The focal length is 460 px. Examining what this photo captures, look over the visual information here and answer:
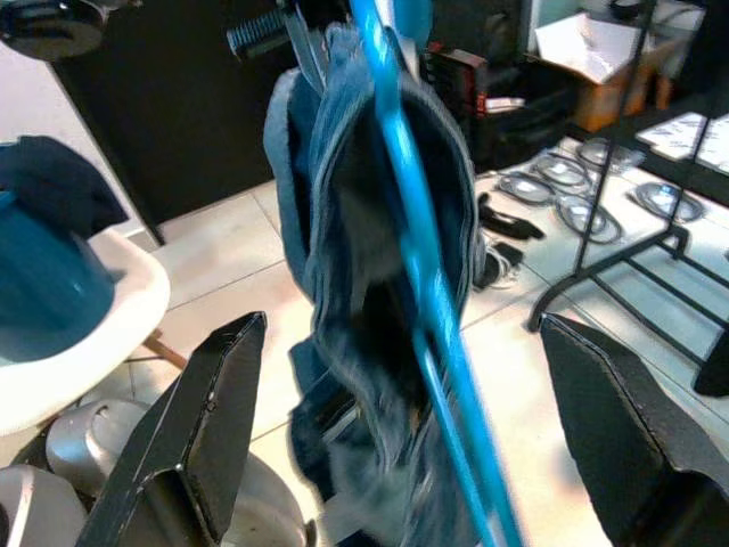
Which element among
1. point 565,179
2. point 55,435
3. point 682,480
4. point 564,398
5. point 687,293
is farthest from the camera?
point 565,179

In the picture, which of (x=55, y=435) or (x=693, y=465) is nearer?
(x=693, y=465)

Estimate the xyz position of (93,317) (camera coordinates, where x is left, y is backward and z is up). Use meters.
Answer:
(0.513, -0.875, -0.096)

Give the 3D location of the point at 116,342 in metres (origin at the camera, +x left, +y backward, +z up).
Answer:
(0.465, -0.866, -0.142)

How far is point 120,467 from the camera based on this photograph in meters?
0.071

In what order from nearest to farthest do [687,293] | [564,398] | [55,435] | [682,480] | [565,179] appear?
[682,480] → [564,398] → [55,435] → [687,293] → [565,179]

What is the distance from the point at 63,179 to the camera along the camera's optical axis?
0.801 m

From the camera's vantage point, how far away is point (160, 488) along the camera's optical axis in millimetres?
66

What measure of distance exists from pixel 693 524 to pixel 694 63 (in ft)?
3.476

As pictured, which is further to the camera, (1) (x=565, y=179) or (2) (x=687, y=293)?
(1) (x=565, y=179)

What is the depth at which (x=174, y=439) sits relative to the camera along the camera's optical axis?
7.1 cm

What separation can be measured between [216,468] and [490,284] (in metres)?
1.266

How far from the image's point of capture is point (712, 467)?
2.62 inches

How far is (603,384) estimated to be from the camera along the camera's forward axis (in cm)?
8.4

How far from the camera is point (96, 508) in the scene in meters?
0.068

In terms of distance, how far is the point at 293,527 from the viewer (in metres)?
0.458

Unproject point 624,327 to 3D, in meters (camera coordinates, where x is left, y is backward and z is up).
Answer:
(-0.637, -1.125, -0.149)

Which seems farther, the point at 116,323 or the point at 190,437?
the point at 116,323

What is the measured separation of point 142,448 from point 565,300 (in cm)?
127.4

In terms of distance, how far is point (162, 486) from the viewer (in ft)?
0.217

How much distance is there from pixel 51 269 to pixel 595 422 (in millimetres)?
942

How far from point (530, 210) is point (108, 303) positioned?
1231mm

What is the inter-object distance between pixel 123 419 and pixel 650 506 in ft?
1.285
